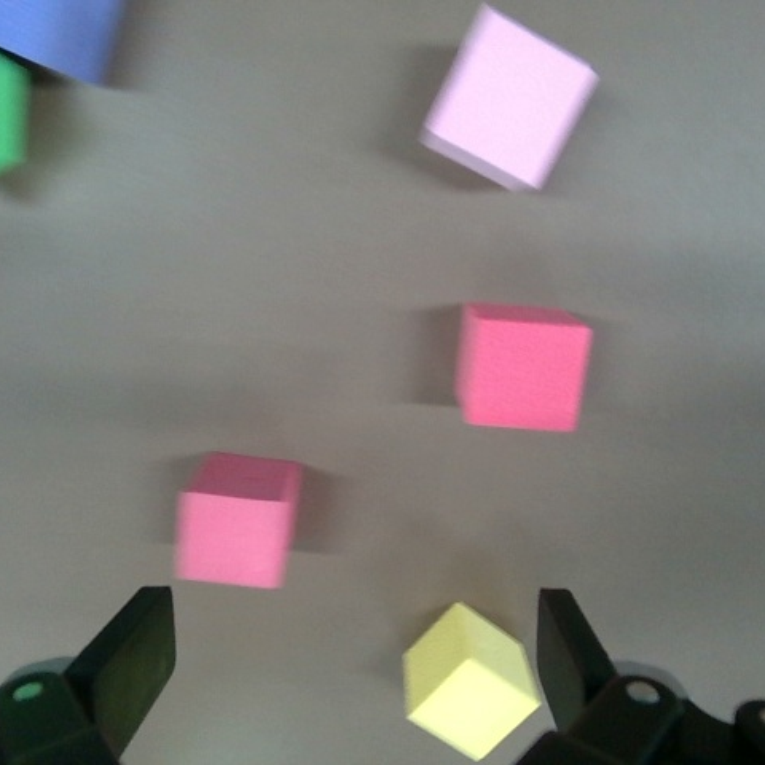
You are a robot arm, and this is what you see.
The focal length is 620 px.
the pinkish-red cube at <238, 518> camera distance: 36.2 centimeters.
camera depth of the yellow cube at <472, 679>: 39.6 centimeters.
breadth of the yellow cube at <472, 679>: 8.8 centimeters.
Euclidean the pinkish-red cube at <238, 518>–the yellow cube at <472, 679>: 18.3 centimeters.
